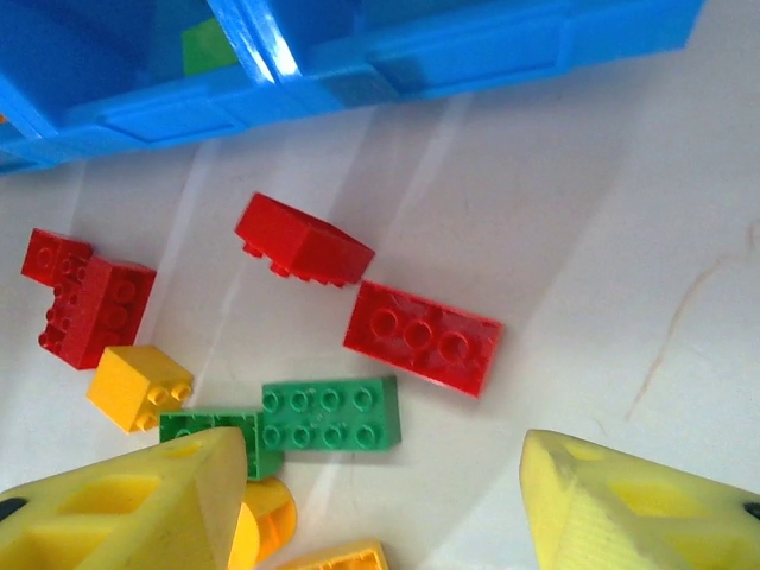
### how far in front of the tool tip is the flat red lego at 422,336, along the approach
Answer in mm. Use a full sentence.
Along the tool axis, the flat red lego at 422,336 sits beyond the tool tip by 100 mm.

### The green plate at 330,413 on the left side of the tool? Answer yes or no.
Yes.

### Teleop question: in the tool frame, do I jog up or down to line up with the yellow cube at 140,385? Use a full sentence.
For pointing at the yellow cube at 140,385, the required vertical shift in the gripper's own frame is down.

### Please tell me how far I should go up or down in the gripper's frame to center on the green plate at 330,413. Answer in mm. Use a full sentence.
For the arm to point straight at the green plate at 330,413, its up/down shift in gripper coordinates is 75 mm down.

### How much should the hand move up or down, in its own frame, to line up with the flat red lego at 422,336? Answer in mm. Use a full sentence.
The up/down offset of the flat red lego at 422,336 from the tool axis, in the end effector's frame, is 37 mm down.

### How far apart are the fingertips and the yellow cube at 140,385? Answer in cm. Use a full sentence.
From the fingertips, the distance to the yellow cube at 140,385 comes to 19.4 cm.

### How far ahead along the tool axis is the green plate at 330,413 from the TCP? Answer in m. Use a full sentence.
Moving straight along its axis, the tool tip reaches the level of the green plate at 330,413 after 0.094 m.

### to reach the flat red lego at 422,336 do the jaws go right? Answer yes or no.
Yes.

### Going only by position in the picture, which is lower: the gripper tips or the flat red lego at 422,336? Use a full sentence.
The gripper tips are lower in the picture.

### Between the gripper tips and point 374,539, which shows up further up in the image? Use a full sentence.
The gripper tips are further up in the image.

